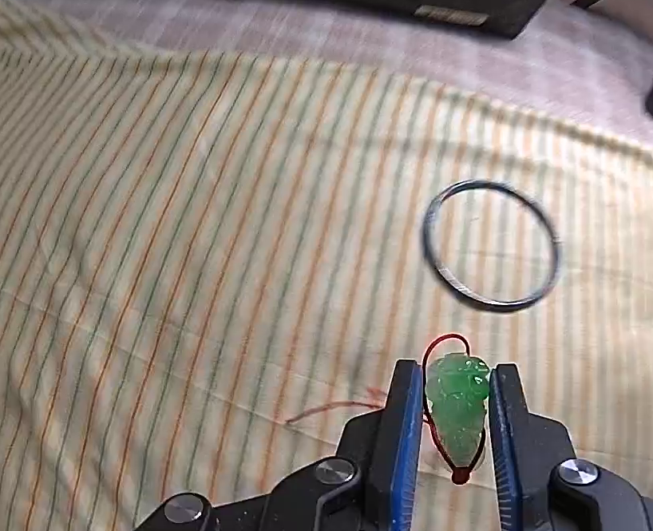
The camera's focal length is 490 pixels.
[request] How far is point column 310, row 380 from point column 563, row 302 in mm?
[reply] 126
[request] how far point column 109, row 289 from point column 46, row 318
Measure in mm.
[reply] 33
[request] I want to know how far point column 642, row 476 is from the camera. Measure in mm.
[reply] 180
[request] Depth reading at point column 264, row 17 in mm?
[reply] 280
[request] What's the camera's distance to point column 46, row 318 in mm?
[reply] 187
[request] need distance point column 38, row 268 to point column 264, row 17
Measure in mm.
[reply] 196
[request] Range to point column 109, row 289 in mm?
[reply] 197
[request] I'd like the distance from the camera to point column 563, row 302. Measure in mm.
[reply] 217
